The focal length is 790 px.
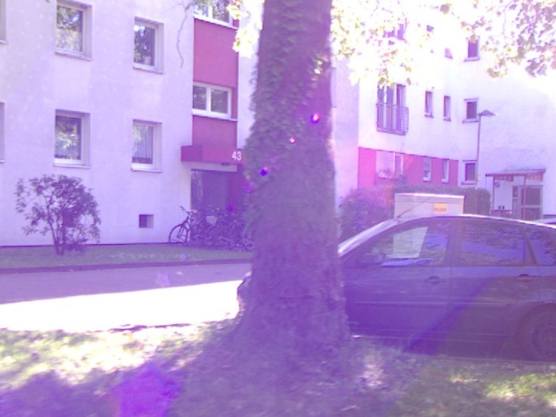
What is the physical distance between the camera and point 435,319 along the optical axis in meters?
8.26

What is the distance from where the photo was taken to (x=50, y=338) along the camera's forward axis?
7.40 metres

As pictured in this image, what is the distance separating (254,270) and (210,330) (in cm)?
67

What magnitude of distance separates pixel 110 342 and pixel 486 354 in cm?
368

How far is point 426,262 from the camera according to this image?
9608mm

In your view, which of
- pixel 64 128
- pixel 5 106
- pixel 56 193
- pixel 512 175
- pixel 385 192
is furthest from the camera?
pixel 512 175

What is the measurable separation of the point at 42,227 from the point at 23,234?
580 mm

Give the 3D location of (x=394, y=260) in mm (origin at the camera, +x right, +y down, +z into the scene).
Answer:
(1177, 518, 8338)

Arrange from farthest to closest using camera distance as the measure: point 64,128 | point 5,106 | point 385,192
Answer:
point 385,192
point 64,128
point 5,106

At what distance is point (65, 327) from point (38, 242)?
464 inches

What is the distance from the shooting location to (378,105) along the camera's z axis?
32019mm

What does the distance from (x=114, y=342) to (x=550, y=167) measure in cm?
3116

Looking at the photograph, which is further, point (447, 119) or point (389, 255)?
point (447, 119)

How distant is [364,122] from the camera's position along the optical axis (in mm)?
31214

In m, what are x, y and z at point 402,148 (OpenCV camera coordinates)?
(5.08, -2.38, 33.44)

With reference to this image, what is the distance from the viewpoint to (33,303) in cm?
974

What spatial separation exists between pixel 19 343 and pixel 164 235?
15.9 meters

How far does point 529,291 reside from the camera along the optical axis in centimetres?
823

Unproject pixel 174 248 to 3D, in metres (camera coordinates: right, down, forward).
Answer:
(-2.55, 0.95, 19.30)

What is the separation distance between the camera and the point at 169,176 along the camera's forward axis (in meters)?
22.8

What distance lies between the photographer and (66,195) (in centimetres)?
1640

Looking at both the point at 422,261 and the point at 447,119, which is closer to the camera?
the point at 422,261
